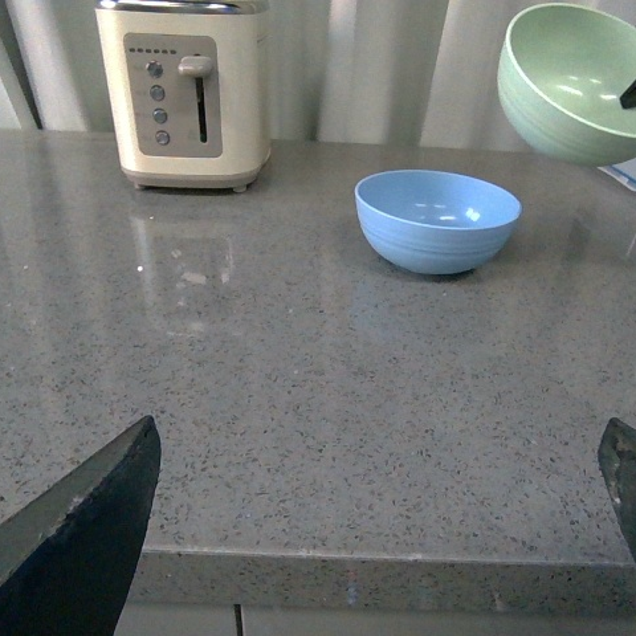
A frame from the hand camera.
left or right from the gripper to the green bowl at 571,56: Right.
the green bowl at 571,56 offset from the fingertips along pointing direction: 399 mm.
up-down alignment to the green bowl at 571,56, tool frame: Up by 46 mm.
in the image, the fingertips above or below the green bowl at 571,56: Below.
